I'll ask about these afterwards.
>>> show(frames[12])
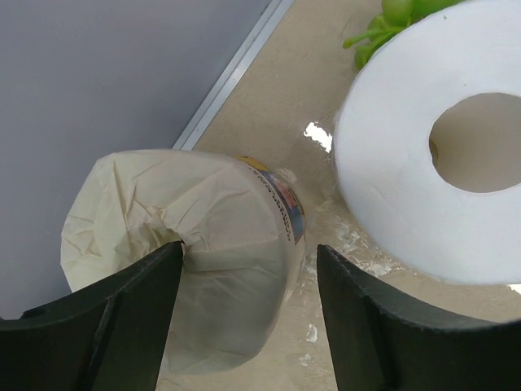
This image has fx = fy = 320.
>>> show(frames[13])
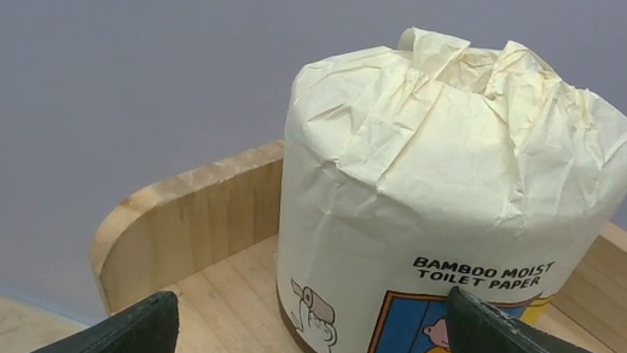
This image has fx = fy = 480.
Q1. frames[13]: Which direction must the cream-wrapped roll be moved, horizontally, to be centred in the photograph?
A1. Left.

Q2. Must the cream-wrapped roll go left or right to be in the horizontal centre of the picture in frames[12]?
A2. Right.

